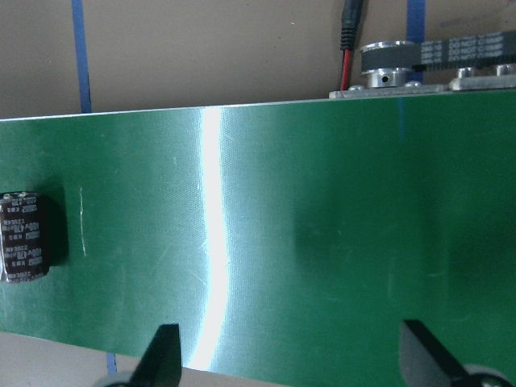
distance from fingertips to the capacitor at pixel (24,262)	17 cm.
